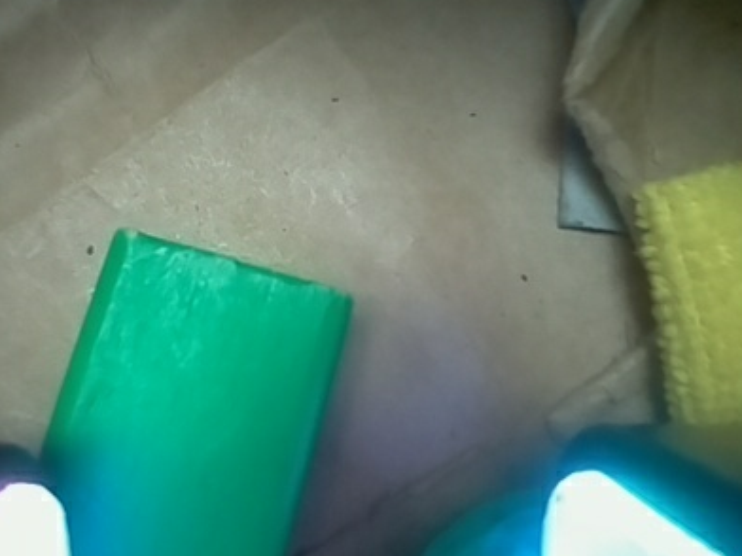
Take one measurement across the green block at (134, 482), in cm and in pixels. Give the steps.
Physical size ≈ 3.0 cm
Edges: (44, 457), (289, 527)
Size in pixels = sqrt((289 - 44)^2 + (527 - 457)^2) = 255 px
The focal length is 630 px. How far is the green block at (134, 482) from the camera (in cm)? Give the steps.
Depth = focal length * physical size / size in pixels = 630 * 3.0 / 255 = 7.4 cm
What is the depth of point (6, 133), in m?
0.085
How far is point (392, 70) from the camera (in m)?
0.087
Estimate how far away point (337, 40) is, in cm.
8.7
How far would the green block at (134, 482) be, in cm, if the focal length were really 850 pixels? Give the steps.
Depth = focal length * physical size / size in pixels = 850 * 3.0 / 255 = 10.0 cm
